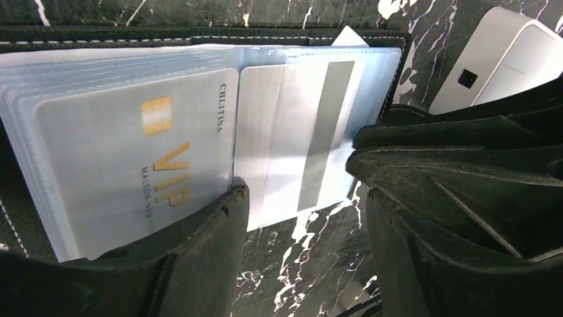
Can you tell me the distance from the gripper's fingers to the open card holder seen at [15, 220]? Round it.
10cm.
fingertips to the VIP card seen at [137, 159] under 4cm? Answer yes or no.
No.
